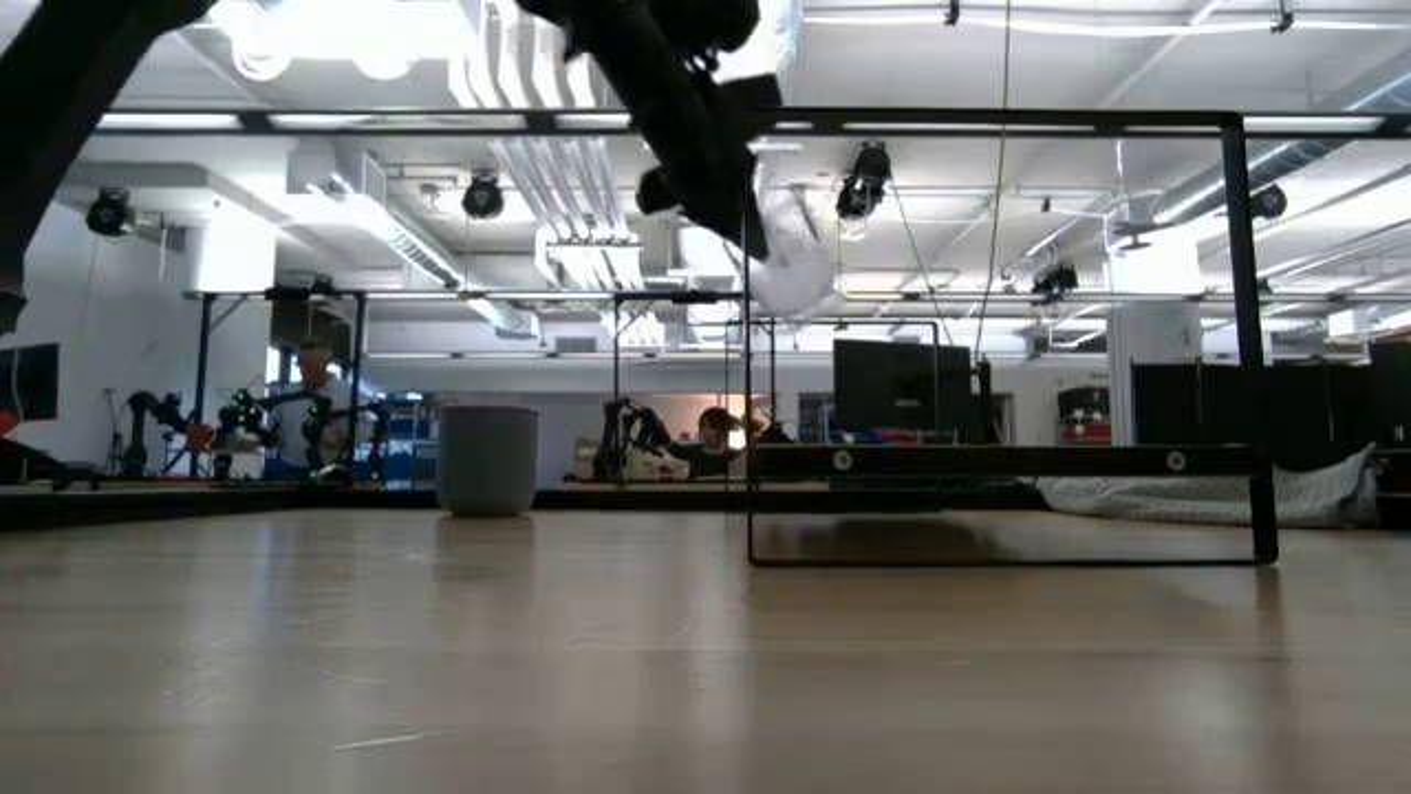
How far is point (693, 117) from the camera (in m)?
0.527
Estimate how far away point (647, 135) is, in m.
0.544
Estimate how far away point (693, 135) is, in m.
0.529
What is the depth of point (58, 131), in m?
0.409
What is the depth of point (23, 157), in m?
0.394
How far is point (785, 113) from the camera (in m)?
0.481
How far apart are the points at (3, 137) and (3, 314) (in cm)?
9.9
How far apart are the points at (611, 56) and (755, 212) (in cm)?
15.3
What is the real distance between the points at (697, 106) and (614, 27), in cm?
7.9
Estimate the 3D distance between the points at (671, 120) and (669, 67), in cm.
3.7
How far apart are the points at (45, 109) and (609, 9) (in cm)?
33.8
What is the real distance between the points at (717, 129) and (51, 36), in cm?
38.0
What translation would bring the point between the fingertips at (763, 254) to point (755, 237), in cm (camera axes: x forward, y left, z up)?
-1.2, 0.8, 1.1
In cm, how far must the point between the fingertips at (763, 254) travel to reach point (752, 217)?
3.3
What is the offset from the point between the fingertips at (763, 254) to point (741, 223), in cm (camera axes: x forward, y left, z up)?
-2.1, 1.9, 2.0
